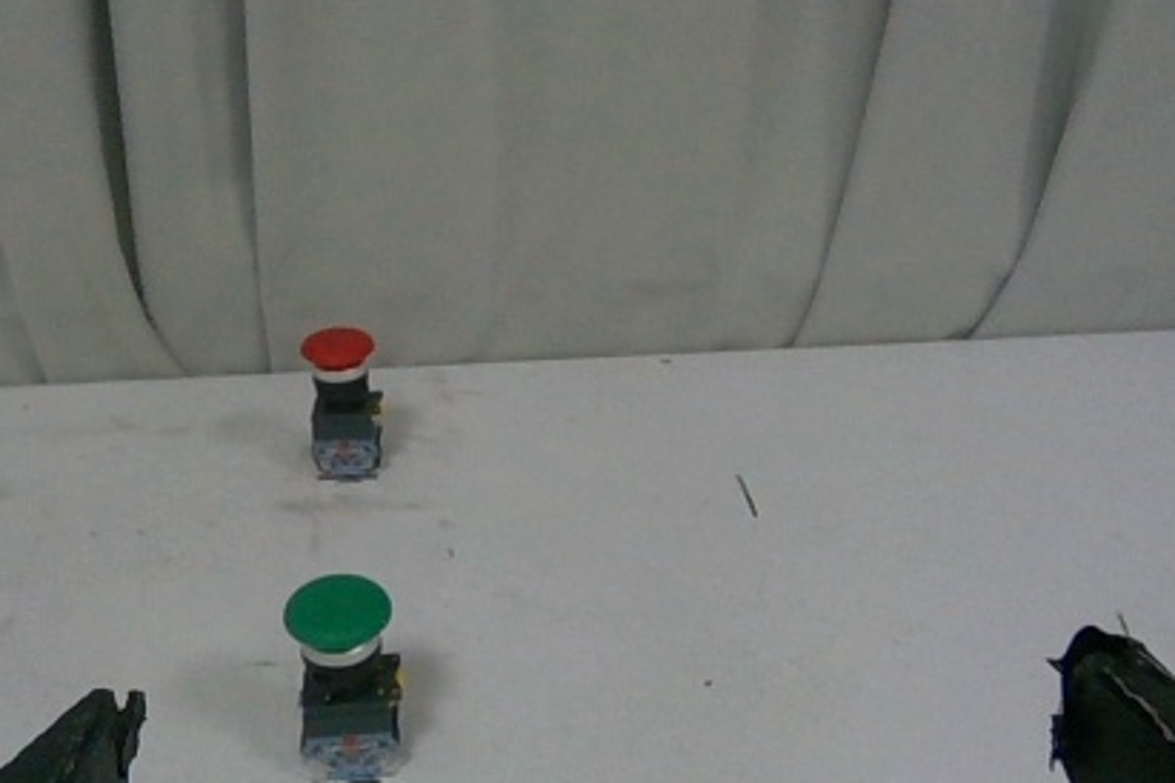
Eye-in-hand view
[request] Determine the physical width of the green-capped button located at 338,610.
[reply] Close to 3.8 cm.
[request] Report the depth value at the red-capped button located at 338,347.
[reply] 58.7 cm or so.
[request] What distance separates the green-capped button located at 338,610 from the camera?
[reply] About 40.6 cm from the camera.
